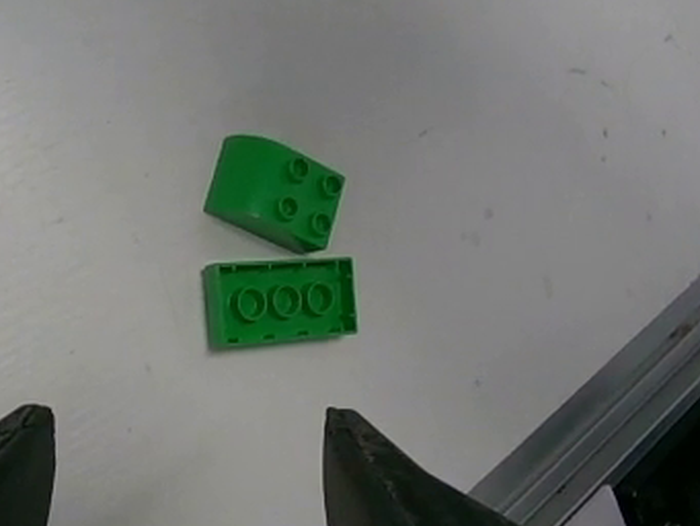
> What distance is the spot at (222,58) from the camera at? A rough figure will do.
About 32 cm.
> Is the spot at (42,354) out past 10 cm from the camera? Return a boolean.
True
> Determine the distance from the spot at (222,58) to the spot at (115,192). A rough figure will do.
Just about 7 cm.
> How far into the scene is the spot at (645,177), counting from the camera? A rough figure will do.
Somewhere near 48 cm.
